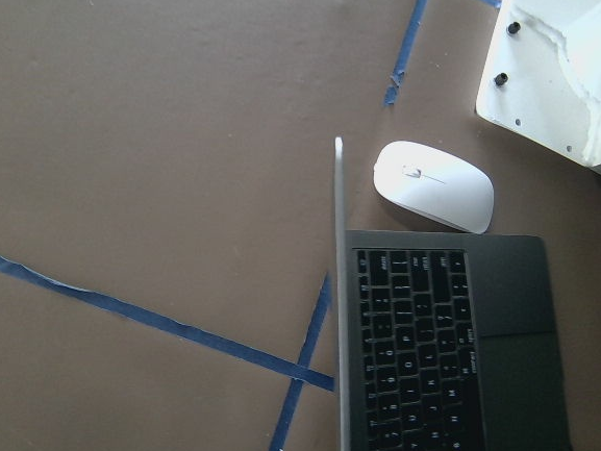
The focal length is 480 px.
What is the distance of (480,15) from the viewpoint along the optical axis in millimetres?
472

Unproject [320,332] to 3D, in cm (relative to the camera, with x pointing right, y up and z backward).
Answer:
(1.5, -8.2, -36.9)

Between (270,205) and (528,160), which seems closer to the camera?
(270,205)

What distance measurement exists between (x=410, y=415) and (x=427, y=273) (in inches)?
3.98

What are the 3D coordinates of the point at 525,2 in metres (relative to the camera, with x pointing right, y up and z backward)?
(0.213, 0.211, -0.456)

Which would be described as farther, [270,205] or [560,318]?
[560,318]

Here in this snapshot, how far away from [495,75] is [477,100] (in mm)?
29

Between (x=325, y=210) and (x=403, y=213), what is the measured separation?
0.069m

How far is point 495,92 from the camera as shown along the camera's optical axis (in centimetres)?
44.1

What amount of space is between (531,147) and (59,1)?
41.9cm

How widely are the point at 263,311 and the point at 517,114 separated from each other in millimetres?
294

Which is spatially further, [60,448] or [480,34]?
[480,34]

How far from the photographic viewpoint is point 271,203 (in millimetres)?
380

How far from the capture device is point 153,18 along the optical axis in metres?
0.386

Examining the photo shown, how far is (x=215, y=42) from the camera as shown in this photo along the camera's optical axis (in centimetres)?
39.5

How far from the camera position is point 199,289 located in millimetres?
353

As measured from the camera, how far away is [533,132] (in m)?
0.445

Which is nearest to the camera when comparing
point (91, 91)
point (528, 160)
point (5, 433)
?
point (5, 433)

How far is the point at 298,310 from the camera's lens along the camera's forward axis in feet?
1.208

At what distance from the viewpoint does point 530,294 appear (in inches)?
15.33

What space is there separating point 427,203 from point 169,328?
0.221 m

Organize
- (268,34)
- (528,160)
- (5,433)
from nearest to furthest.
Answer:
1. (5,433)
2. (268,34)
3. (528,160)

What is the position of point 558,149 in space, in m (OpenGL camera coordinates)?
(0.241, 0.071, -0.448)
